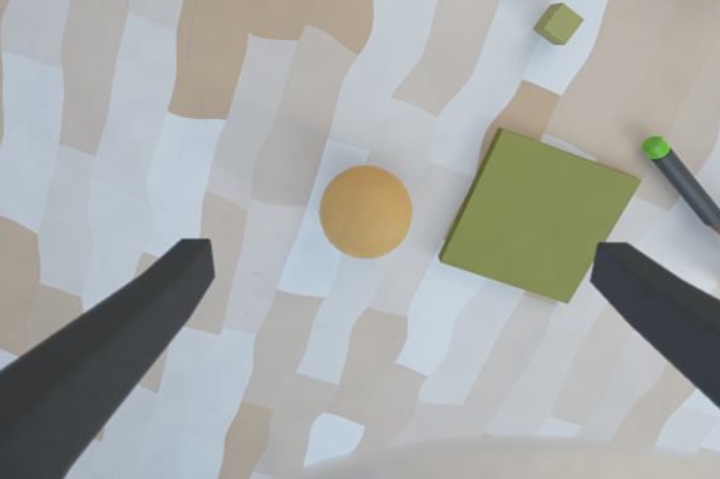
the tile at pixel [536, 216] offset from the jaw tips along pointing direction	6.5 inches.
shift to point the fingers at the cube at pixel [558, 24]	3.9 inches right / 2.4 inches up.
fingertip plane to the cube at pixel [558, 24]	6.3 inches.
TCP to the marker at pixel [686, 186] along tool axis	6.5 inches.
